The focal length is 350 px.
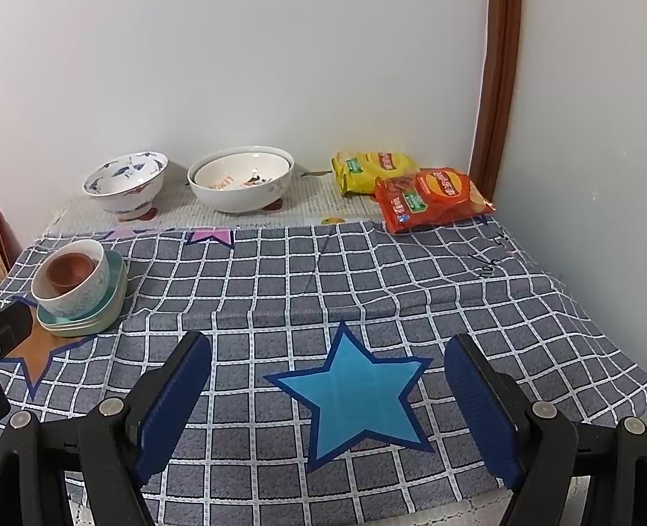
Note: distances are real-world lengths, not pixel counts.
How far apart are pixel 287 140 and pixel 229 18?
0.927 feet

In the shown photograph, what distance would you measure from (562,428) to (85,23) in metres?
0.840

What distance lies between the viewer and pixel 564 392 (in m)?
0.302

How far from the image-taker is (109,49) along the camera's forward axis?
0.501m

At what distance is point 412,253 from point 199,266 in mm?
312

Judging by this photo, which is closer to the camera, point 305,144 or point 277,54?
point 277,54

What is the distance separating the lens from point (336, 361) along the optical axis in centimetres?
36.8

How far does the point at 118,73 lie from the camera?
21.16 inches

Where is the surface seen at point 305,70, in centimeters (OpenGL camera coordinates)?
(-3.6, 37.4, -60.4)

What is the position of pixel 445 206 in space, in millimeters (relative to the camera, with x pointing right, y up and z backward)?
(197, 89, -533)

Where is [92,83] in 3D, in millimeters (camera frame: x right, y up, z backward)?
(-483, 364, -534)

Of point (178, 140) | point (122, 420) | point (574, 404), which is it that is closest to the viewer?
point (122, 420)

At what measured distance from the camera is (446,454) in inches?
10.77

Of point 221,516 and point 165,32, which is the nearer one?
point 221,516

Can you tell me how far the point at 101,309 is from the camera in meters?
0.374

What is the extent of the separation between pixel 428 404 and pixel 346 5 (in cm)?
66.7

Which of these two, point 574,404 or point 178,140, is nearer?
point 574,404

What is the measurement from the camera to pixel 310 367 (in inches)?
14.26

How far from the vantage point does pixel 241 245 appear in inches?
20.54

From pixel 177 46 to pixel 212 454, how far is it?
0.668 metres

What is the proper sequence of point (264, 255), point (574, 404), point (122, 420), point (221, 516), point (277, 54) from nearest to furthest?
point (122, 420)
point (221, 516)
point (574, 404)
point (264, 255)
point (277, 54)

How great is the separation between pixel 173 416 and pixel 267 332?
310 millimetres

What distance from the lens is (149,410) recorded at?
76 millimetres
